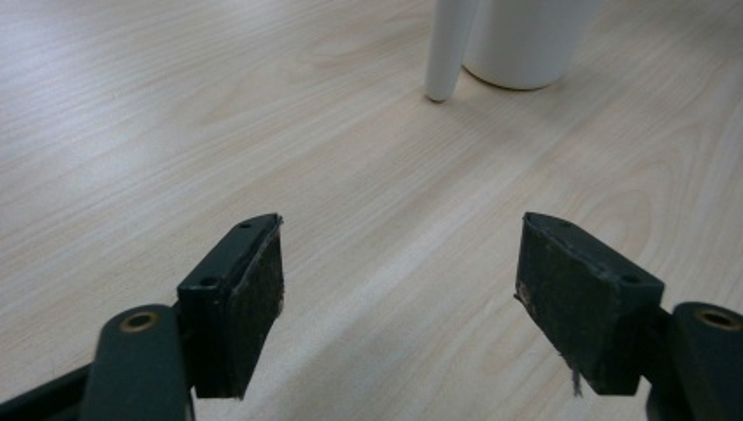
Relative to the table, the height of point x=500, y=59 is 0.02 metres.
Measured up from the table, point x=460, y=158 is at 0.00 metres.
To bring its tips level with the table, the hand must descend 0.04 metres.
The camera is 0.14 metres above the table.
